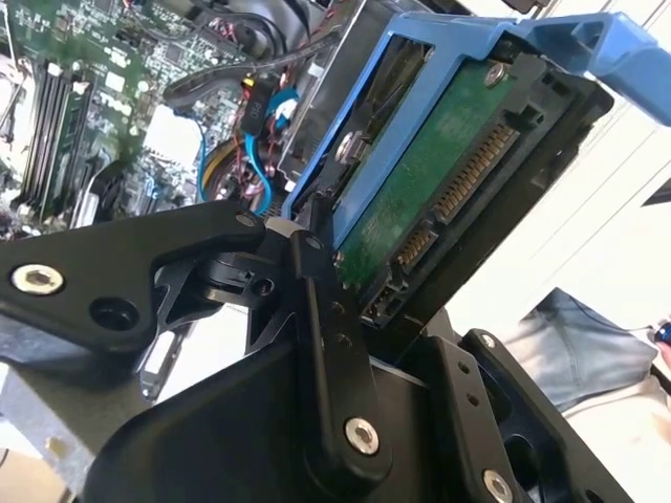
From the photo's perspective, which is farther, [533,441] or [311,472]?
[533,441]

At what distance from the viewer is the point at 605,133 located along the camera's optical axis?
39.0 cm

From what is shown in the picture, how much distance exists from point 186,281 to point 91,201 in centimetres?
28.5

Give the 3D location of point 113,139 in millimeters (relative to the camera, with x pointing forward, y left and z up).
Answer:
(372, 199, 99)

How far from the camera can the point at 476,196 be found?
0.312 feet

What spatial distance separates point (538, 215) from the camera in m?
0.44

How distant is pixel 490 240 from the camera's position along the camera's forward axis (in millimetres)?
96

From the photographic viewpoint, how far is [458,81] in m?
0.11

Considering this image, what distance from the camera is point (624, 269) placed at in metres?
0.62

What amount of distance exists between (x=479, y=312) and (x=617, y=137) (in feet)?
0.78

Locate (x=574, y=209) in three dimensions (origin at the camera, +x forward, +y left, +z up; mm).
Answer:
(435, -253, 43)

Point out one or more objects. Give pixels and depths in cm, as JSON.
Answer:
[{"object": "bright blue carrier", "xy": [451, 41], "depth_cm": 11.6}, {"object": "green circuit board", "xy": [419, 200], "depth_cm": 10.6}]

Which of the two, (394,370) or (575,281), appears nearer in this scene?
(394,370)

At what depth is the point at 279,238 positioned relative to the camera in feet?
0.39

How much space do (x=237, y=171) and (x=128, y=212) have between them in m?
0.14

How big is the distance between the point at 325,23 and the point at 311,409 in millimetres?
249

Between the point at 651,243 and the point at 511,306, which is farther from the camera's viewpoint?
the point at 651,243

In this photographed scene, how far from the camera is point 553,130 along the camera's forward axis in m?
0.09
